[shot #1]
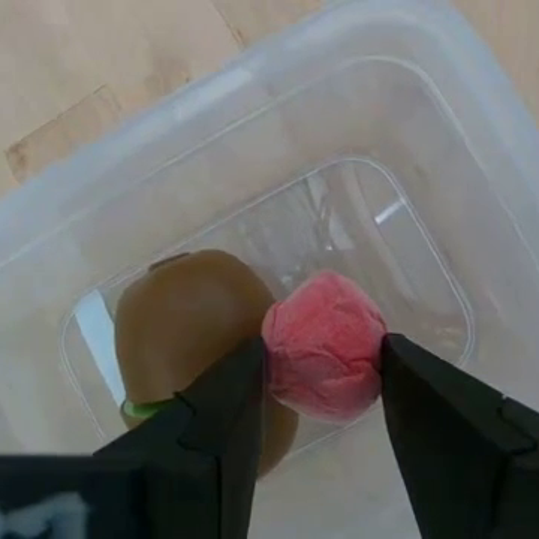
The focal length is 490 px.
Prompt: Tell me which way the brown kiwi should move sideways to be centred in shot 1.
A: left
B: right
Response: B

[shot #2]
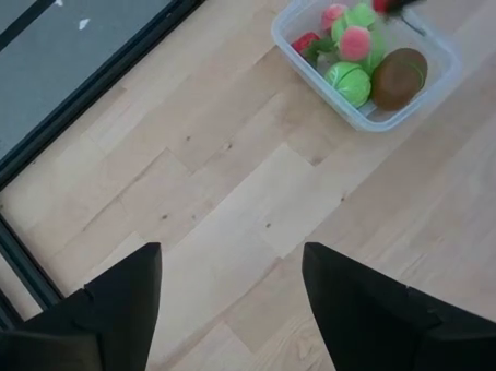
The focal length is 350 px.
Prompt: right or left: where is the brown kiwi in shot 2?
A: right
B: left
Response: A

